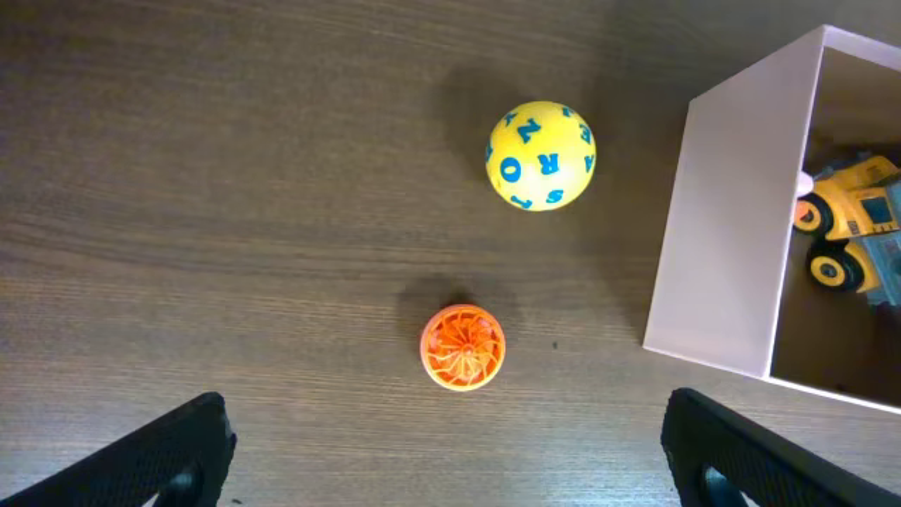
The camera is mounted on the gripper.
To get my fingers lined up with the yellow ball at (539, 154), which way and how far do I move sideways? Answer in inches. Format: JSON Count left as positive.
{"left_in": -1.9}
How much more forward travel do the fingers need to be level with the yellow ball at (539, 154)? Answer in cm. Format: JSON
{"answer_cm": 18.0}
